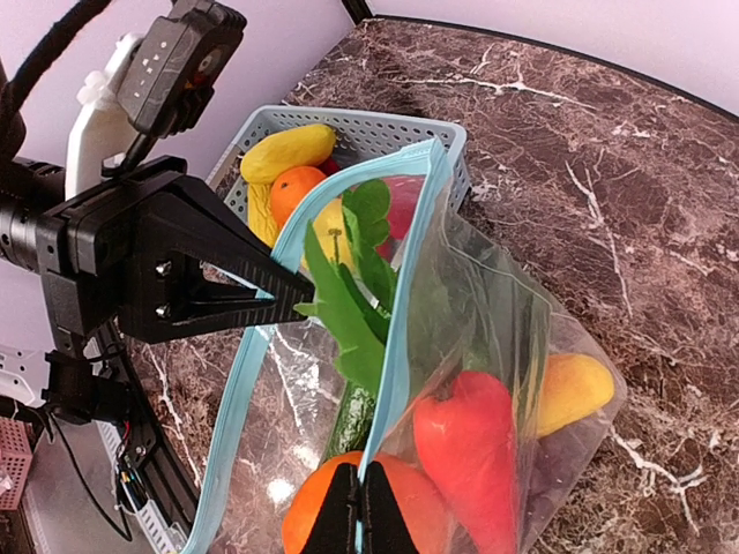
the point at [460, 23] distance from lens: 535 millimetres.
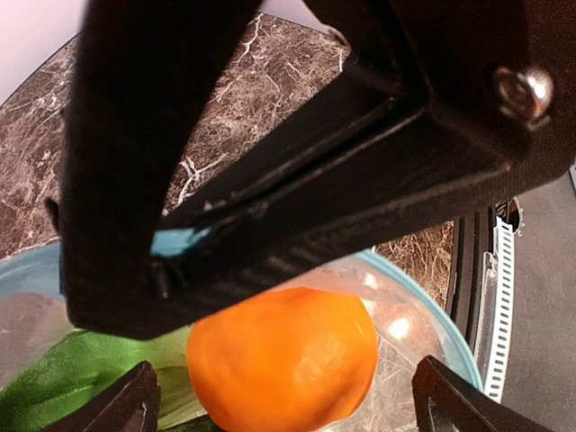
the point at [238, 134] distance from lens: 372 millimetres.
